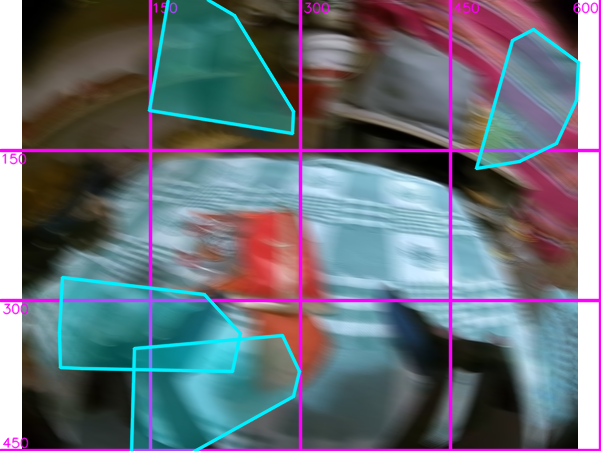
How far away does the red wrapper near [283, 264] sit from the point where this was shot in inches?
I'd say 6.4 inches.
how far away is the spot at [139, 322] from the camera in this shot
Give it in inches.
Roughly 5.7 inches from the viewpoint.
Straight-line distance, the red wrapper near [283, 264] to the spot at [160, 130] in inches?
That's roughly 32.7 inches.
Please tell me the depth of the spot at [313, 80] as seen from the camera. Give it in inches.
The depth is 29.1 inches.
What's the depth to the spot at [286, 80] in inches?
Approximately 32.9 inches.
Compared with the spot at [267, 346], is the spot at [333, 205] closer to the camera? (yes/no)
no
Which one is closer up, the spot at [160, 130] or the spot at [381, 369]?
The spot at [381, 369], by the look of it.
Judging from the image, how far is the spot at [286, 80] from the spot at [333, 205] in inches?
Around 33.9 inches, point to point.
